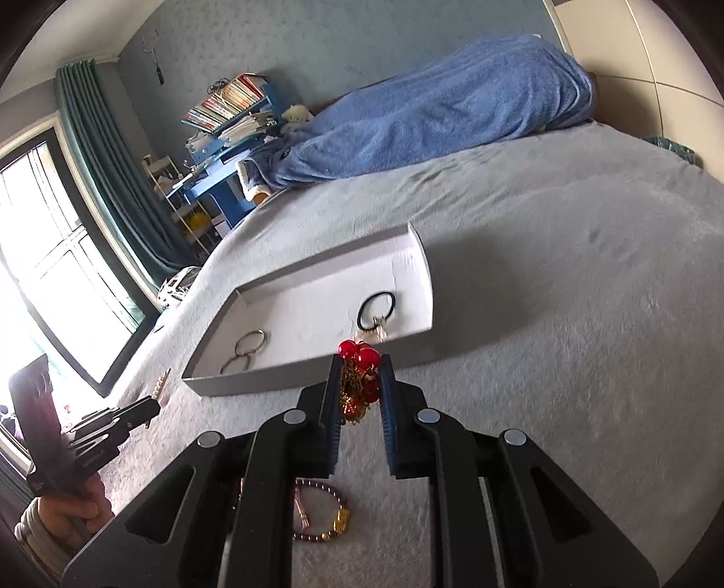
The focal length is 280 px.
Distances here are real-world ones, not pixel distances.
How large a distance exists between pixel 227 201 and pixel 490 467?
216.8 cm

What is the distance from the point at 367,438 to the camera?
7.27 inches

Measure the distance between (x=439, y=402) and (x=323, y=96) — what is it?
72.49 inches

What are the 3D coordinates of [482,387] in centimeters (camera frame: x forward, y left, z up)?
(17.8, -8.9, -6.5)

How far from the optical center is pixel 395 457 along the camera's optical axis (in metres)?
0.07

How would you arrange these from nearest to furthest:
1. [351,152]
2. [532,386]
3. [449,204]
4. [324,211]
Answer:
[532,386] → [449,204] → [324,211] → [351,152]

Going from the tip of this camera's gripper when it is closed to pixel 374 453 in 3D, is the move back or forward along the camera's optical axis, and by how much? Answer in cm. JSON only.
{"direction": "forward", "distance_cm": 4.3}

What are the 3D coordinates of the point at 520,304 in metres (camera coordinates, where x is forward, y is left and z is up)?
(0.219, -0.144, -0.007)

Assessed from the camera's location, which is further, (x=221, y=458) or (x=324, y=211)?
(x=324, y=211)

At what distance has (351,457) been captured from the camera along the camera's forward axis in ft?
0.58

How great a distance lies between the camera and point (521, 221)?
316mm

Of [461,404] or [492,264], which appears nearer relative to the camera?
[461,404]

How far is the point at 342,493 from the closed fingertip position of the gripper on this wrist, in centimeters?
10.1

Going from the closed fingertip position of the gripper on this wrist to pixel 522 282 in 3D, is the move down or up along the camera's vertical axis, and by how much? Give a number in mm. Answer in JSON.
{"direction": "up", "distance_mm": 50}

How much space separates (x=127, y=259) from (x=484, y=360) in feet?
7.42

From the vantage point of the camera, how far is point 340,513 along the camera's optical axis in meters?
0.14

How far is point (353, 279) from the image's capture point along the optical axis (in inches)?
14.12

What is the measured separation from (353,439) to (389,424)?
0.428 feet

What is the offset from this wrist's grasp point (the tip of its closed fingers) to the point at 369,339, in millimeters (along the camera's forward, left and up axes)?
(125, -9, -3)

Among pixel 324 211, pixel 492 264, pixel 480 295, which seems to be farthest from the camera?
pixel 324 211

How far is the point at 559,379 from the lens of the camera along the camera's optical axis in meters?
0.15

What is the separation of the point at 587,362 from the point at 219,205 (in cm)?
211.7

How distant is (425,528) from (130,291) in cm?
233.2

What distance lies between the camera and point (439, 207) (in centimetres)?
44.0

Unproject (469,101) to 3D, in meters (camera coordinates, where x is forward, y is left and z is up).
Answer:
(0.708, -0.371, 0.652)

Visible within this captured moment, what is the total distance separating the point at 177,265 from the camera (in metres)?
1.74

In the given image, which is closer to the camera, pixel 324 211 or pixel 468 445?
pixel 468 445
